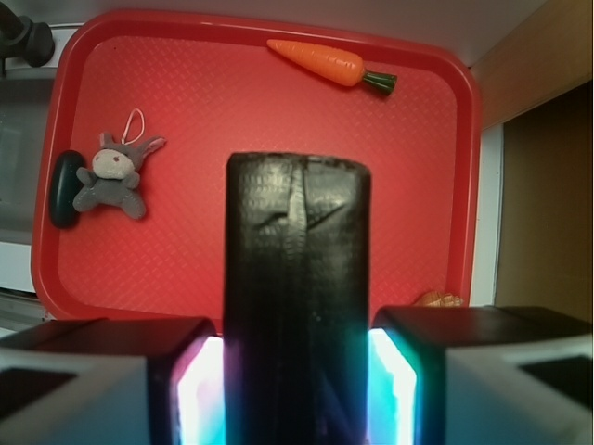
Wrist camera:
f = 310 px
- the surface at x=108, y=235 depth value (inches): 11.7
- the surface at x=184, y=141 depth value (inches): 12.0
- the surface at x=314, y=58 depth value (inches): 11.9
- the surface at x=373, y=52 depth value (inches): 12.5
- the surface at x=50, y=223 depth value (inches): 11.4
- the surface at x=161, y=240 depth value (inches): 11.8
